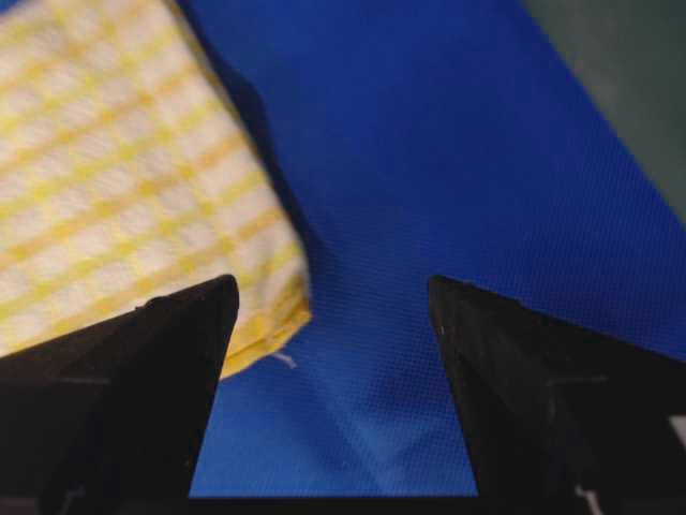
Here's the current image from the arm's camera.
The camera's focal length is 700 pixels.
| camera range to the point at [47, 176] (cm) | 21.5 |
| Euclidean distance the point at [47, 176] to the point at [379, 64] (cm) | 11.3 |
| depth reading for the point at [575, 274] (cm) | 21.7 |
